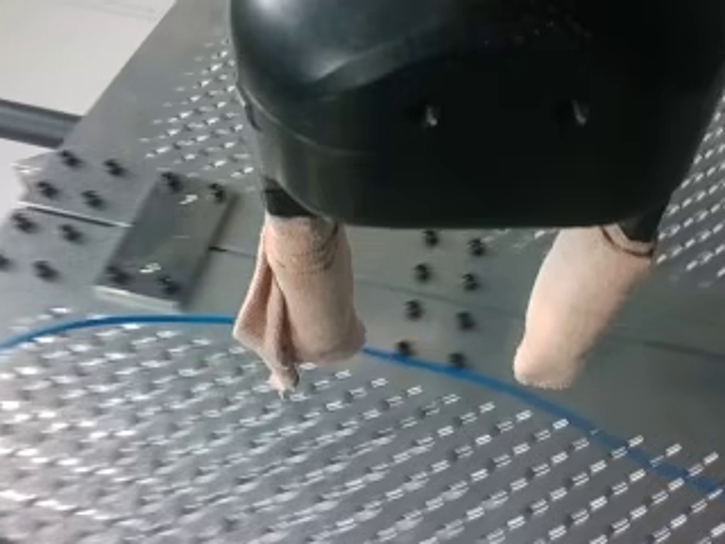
pixel [236, 103] depth from viewpoint: 52 centimeters.
depth of pixel [62, 55]: 164 centimeters.
pixel [241, 490] camera depth: 33 centimeters.
pixel [26, 57] or pixel [488, 379] in front: Pixel [488, 379].
